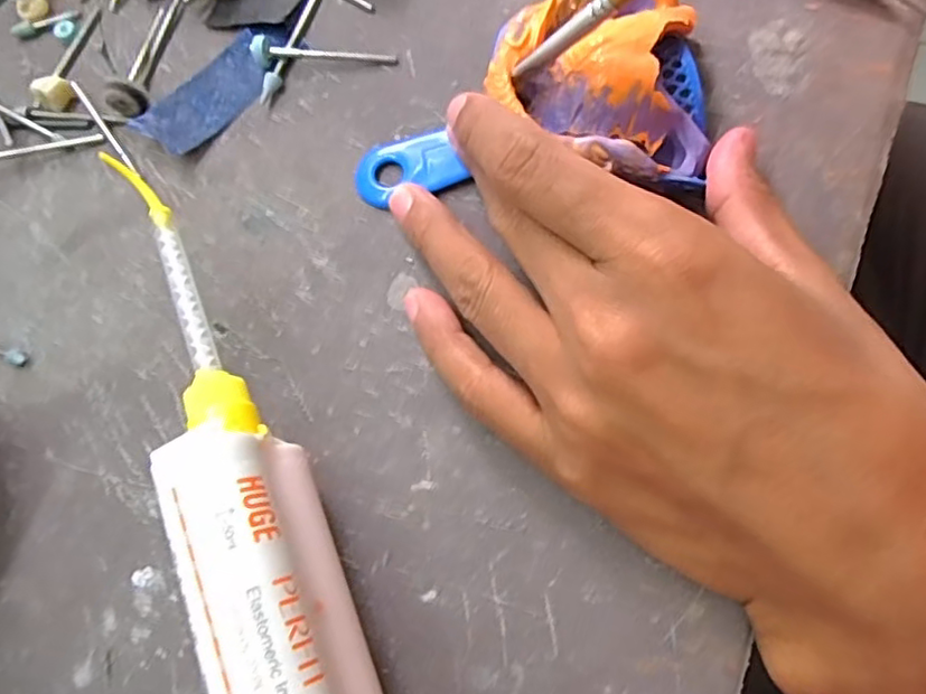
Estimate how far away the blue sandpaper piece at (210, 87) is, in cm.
22.6
